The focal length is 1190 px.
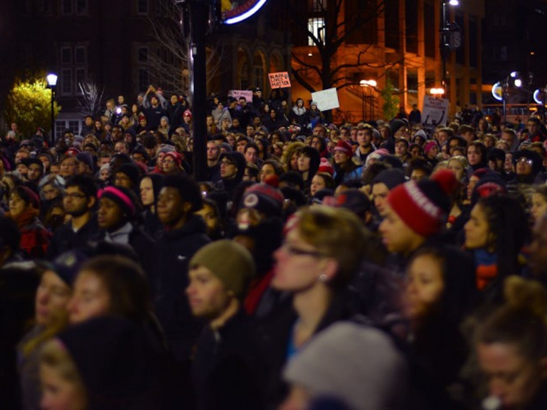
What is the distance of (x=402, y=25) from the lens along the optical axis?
7403cm

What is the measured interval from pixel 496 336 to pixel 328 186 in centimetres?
782

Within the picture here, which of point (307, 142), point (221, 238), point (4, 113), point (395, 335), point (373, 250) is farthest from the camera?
point (4, 113)

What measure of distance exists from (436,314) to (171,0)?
39.3 m

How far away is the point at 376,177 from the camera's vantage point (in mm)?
9980

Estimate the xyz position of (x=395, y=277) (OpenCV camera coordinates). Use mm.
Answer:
(535, 321, 5243)

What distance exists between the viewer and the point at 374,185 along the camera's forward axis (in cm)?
965

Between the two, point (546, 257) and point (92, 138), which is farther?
point (92, 138)

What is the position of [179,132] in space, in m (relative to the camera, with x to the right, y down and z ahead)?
(-1.73, -1.34, 22.16)

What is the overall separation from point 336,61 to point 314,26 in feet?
7.82

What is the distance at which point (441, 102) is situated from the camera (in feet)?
81.8

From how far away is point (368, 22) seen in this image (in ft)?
229

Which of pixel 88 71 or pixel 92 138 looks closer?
pixel 92 138

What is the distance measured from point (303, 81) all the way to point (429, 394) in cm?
5310

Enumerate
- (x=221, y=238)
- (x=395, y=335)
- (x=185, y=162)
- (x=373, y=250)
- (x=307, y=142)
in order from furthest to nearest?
1. (x=307, y=142)
2. (x=185, y=162)
3. (x=221, y=238)
4. (x=373, y=250)
5. (x=395, y=335)

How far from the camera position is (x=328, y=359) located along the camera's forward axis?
3155 millimetres

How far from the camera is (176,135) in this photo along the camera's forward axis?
21.3 meters

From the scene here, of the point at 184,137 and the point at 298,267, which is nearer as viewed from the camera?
the point at 298,267

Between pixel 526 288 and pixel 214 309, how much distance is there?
58.1 inches

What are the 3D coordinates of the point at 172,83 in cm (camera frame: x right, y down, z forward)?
(-400, -483, 4772)

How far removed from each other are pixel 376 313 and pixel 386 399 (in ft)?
6.52

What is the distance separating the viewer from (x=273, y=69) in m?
61.9

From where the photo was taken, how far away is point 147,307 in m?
5.11
